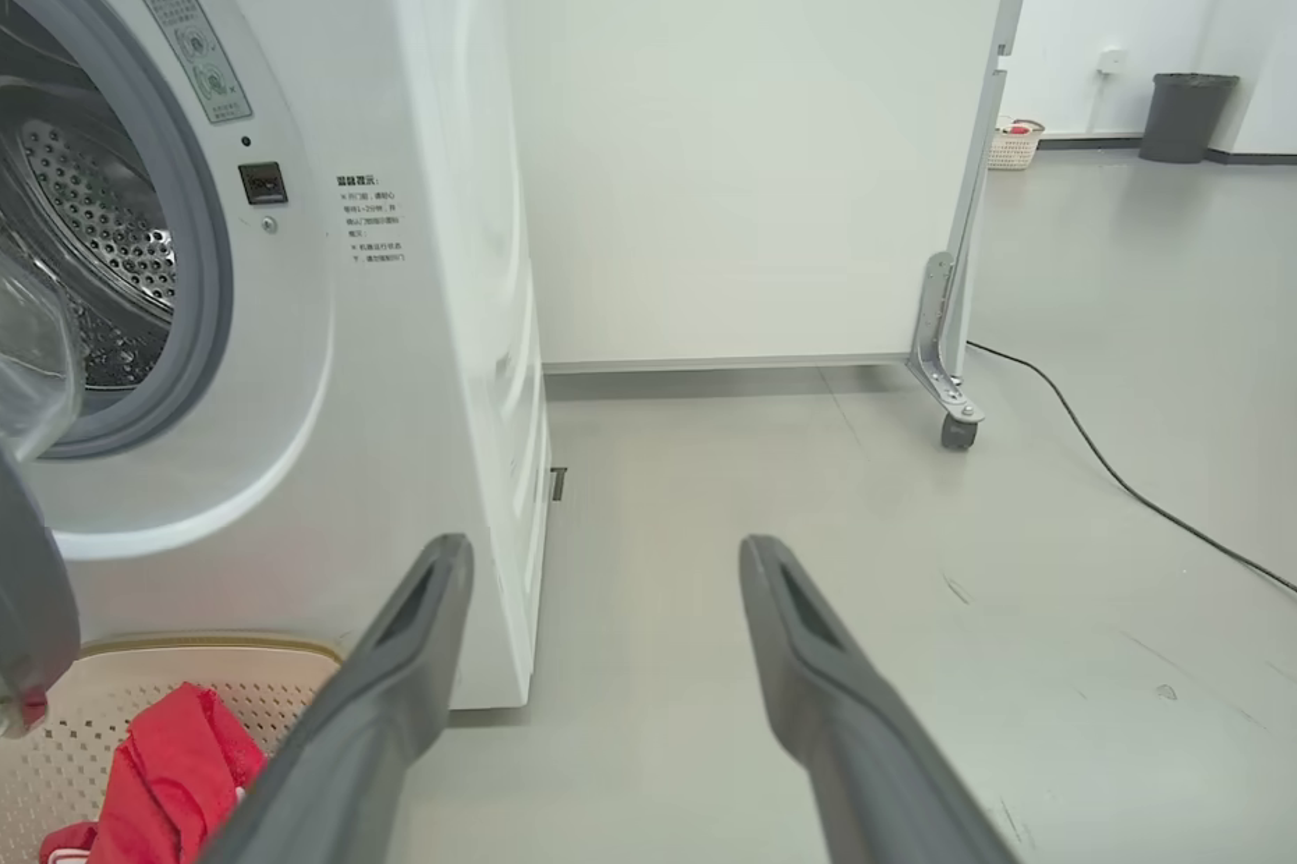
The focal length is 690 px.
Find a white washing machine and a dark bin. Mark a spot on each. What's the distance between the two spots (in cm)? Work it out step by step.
White washing machine: at (385, 409), depth ~ 40.9 cm
Dark bin: at (1184, 119), depth ~ 222.9 cm
Difference in the image plane ~ 253.1 cm
Depth difference = 222.9 - 40.9 = 182.0 cm
Total distance = sqrt(difference in the image plane**2 + depth difference**2) = sqrt(253.1**2 + 182.0**2) = 311.7 cm
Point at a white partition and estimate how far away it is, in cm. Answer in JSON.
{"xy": [775, 174], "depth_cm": 86.8}
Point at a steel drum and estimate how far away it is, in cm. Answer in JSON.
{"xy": [91, 201], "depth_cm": 67.4}
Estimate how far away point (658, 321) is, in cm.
99.9
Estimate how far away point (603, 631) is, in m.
0.68
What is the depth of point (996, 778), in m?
0.53
